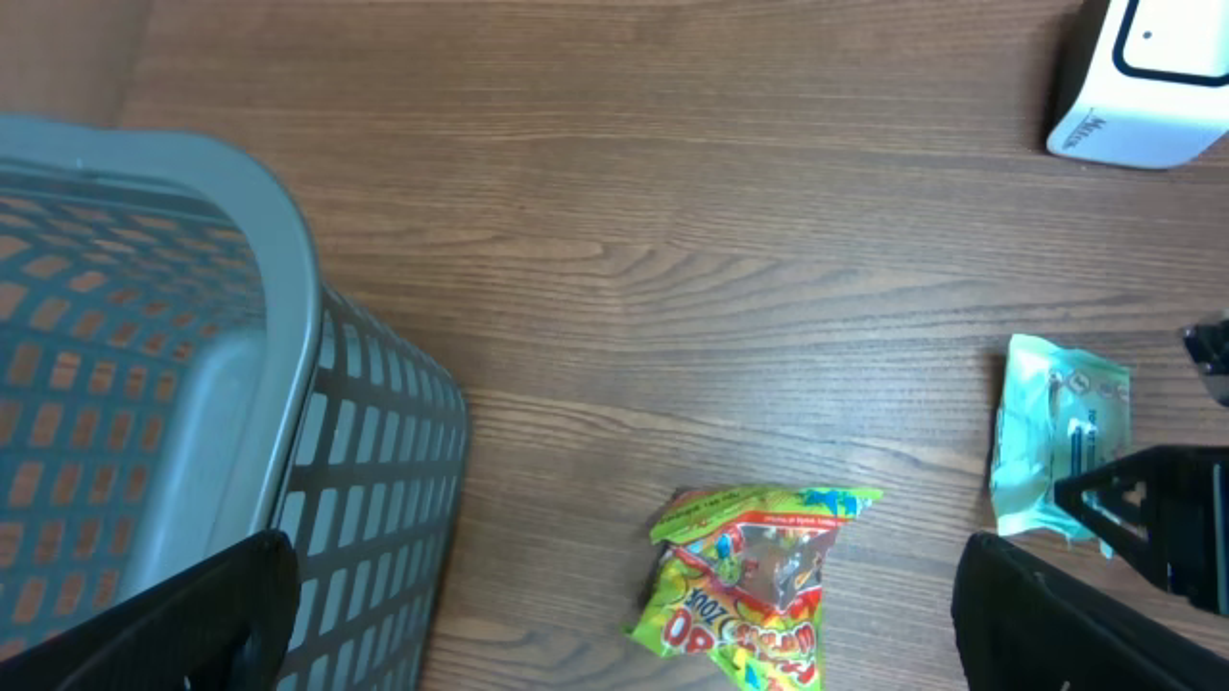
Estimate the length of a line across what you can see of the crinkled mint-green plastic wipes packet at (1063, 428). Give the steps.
Actual span ≈ 11.6 cm
Opposite edges: (1051, 529), (1073, 349)
Apparent span = √((1073 − 1051)² + (529 − 349)²) = 181 px
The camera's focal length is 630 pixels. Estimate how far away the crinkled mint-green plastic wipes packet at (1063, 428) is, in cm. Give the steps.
Distance from the camera = focal length × actual span ÷ apparent span = 630 × 11.6 ÷ 181 = 40.4 cm
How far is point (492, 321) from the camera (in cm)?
48.3
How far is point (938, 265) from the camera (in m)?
0.44
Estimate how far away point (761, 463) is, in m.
0.43
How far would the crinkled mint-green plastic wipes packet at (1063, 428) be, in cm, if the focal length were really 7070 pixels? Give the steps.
Distance from the camera = focal length × actual span ÷ apparent span = 7070 × 11.6 ÷ 181 = 453.1 cm
